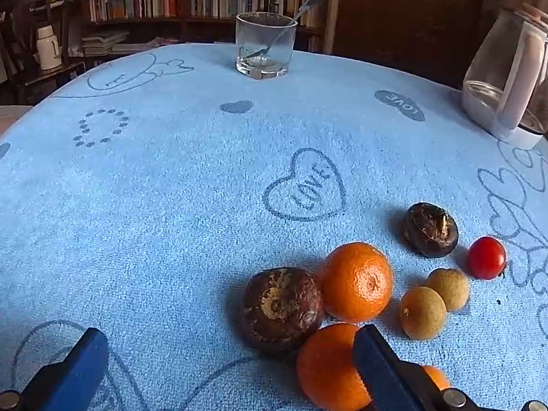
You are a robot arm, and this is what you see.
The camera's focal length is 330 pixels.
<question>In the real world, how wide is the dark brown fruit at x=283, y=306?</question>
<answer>About 37 mm</answer>
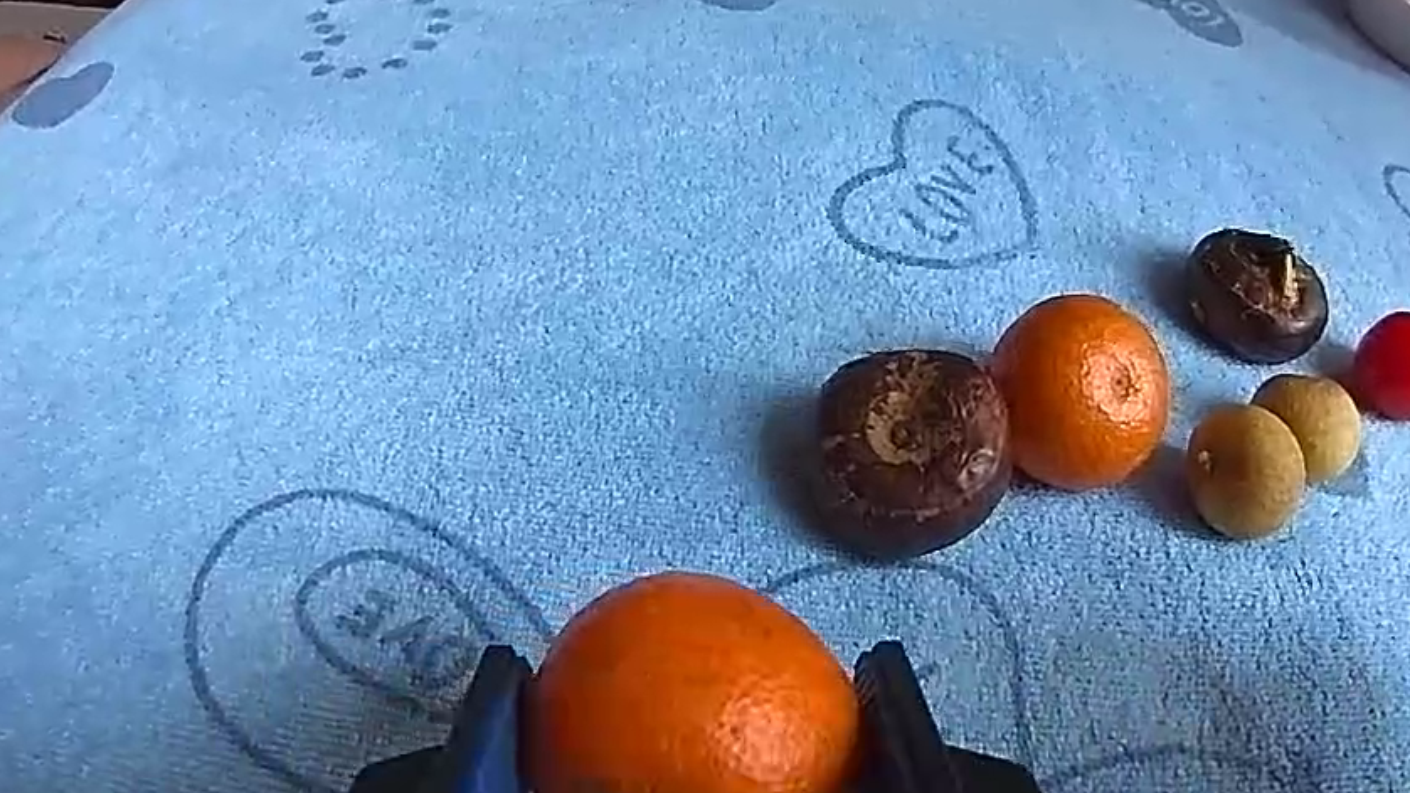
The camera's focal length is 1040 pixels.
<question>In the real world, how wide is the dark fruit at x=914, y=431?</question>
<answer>About 36 mm</answer>
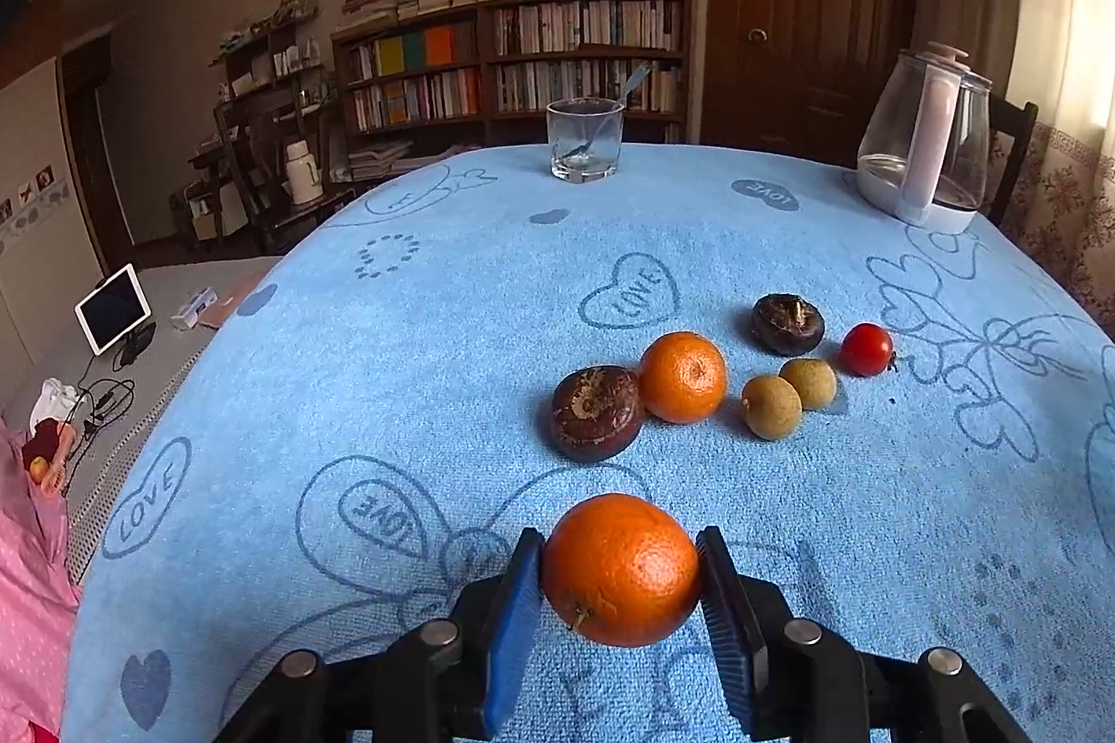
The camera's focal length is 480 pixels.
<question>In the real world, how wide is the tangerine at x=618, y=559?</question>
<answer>About 36 mm</answer>
